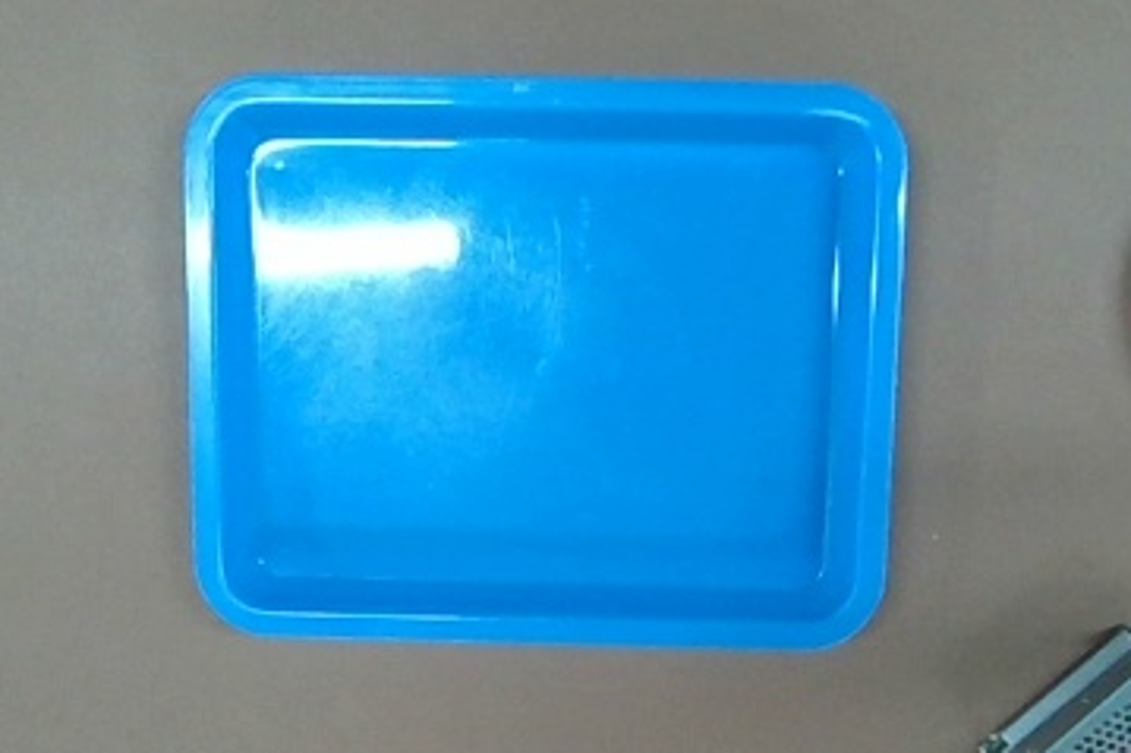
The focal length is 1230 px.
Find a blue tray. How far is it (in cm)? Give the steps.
Pixel: (540, 341)
Edge pixels: (192, 352), (897, 368)
Apparent size = sqrt((897 - 192)^2 + (368 - 352)^2) = 705 px
Physical size: about 33.5 cm
Depth = focal length * physical size / apparent size = 1230 * 33.5 / 705 = 58.4 cm
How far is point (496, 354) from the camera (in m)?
0.60
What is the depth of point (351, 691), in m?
0.63
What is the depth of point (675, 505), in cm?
61.5
